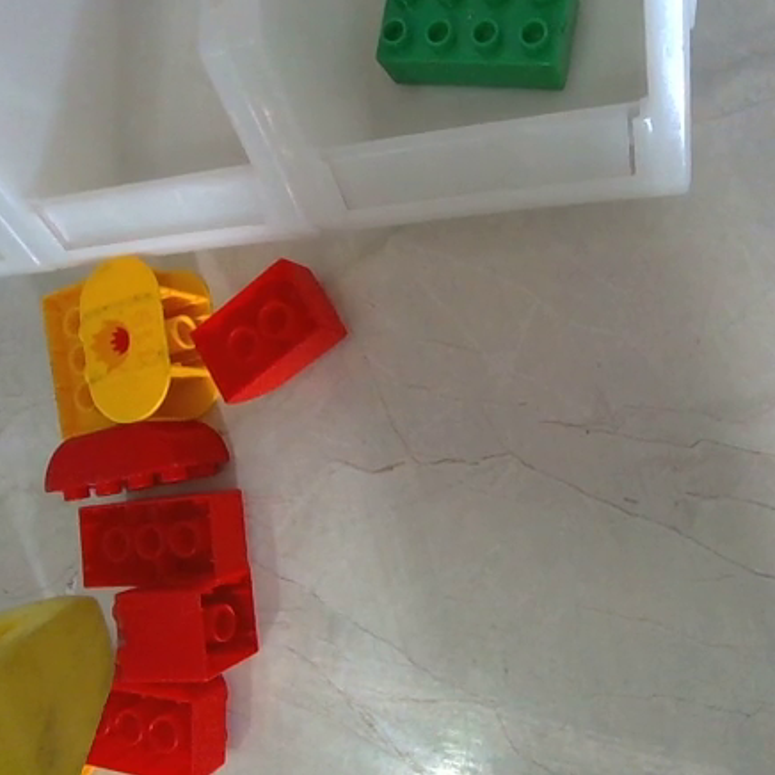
shift to point the jaws at the green brick at column 489, row 27 (millimeters; use signs: + is right and up): (13, 72)
